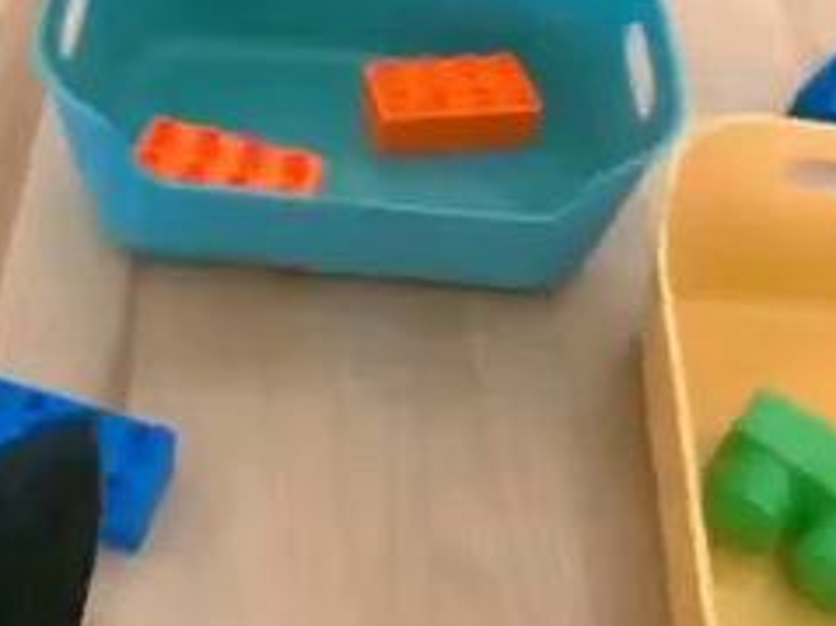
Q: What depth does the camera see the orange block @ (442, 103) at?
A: 16 in
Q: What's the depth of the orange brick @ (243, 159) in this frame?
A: 15 in
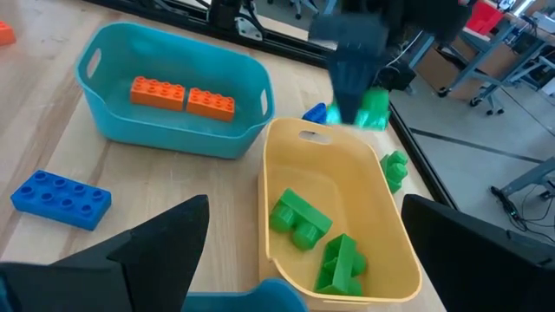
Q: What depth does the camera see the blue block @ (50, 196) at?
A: 9 in
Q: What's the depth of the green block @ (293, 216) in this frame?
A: 12 in
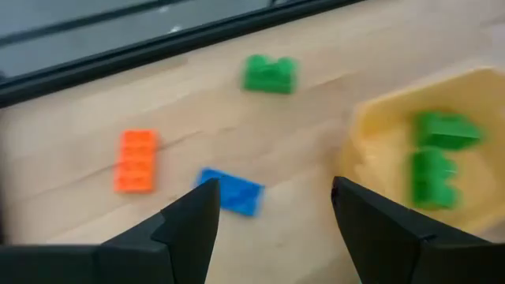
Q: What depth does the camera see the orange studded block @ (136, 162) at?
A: 10 in
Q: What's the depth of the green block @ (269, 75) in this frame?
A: 12 in
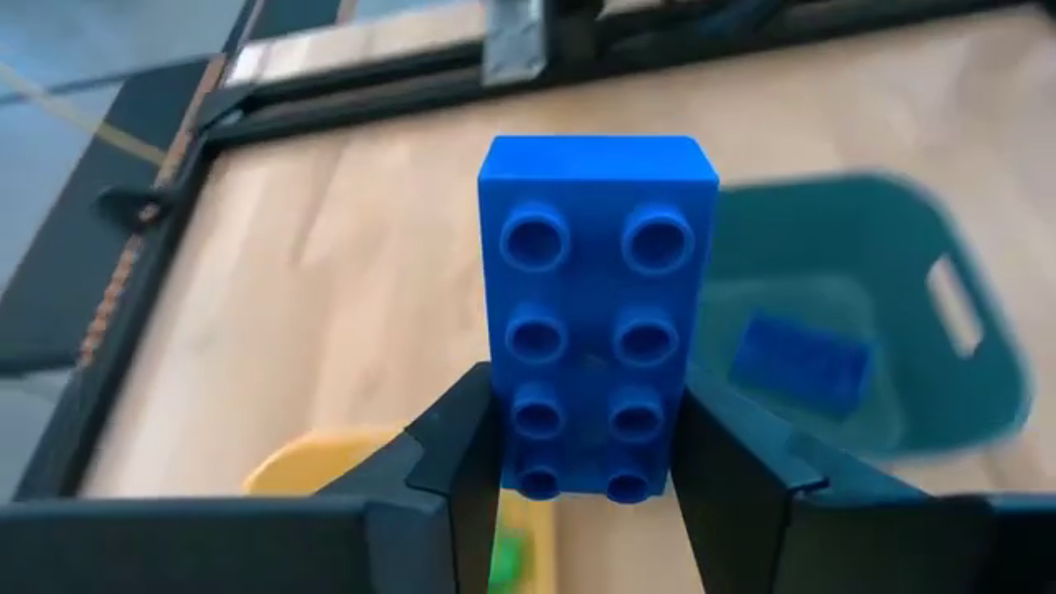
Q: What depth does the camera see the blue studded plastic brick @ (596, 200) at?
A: 3 in
